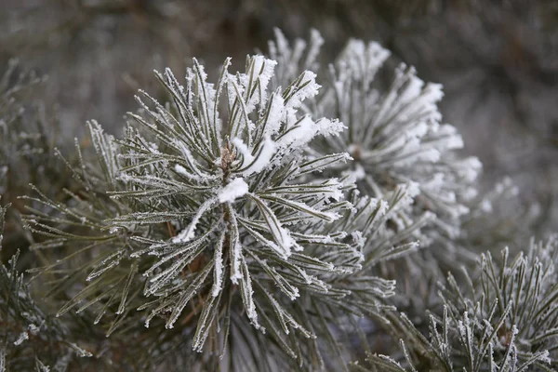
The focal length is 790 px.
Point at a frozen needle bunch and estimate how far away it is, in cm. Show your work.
Location: (221, 223)
Endpoints: (37, 190), (411, 248)
Size in pixels = √((411 − 37)² + (248 − 190)²) = 378 px
Actual size ≈ 14.0 cm
Depth = focal length × actual size / size in pixels = 790 × 14.0 / 378 = 29.3 cm
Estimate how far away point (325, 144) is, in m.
0.349
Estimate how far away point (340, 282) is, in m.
0.325
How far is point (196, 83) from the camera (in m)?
0.282
